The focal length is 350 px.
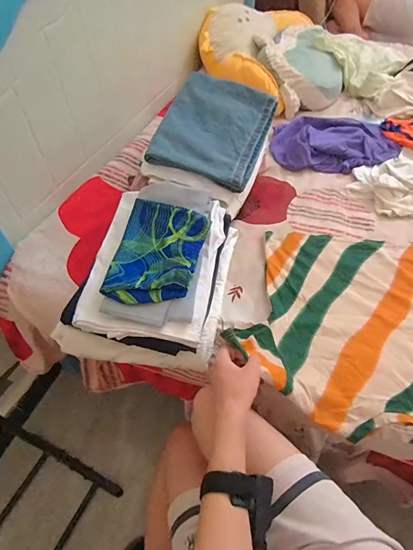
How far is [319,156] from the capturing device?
1.058 meters

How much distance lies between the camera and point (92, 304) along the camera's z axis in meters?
0.643

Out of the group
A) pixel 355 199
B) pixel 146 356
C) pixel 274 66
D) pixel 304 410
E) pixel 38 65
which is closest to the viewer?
pixel 304 410

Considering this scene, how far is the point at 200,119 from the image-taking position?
0.877m

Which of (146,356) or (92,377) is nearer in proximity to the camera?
(146,356)

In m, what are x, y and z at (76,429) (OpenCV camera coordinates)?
(-0.406, 0.482, 1.089)

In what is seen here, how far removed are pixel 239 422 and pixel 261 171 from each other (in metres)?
0.792

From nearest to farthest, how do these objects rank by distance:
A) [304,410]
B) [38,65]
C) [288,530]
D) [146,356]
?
[288,530], [304,410], [146,356], [38,65]

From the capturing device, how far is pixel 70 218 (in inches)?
34.87

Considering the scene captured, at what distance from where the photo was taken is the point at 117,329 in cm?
62.7

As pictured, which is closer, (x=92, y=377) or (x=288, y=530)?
(x=288, y=530)

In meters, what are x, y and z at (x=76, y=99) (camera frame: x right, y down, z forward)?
(-0.329, -0.446, 0.888)

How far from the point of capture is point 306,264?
81.3cm

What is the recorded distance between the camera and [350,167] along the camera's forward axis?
1046 millimetres

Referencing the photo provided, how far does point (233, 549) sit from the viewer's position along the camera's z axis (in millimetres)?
364

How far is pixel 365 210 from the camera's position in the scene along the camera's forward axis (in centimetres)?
94.8

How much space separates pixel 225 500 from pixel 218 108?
32.73 inches

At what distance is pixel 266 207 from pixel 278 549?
0.737 meters

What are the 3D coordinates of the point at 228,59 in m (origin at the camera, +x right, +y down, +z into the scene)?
(0.080, -0.776, 1.254)

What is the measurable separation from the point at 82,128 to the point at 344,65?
3.373 ft

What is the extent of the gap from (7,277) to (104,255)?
24.0 centimetres

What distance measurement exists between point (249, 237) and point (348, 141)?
0.491 meters

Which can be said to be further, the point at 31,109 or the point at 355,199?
the point at 355,199
